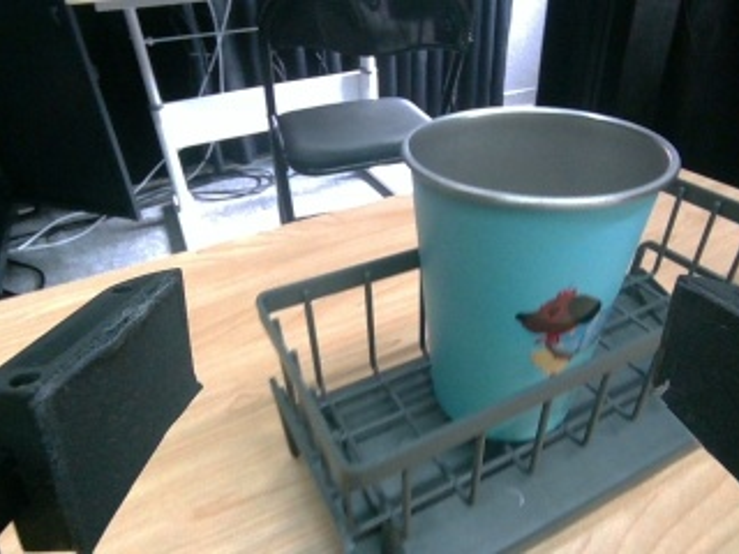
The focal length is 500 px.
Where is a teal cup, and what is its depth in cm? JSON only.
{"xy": [541, 178], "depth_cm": 20.1}
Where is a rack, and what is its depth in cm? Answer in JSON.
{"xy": [428, 490], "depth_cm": 20.1}
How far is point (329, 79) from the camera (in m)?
1.793
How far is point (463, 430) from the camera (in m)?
0.145
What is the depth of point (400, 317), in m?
0.343
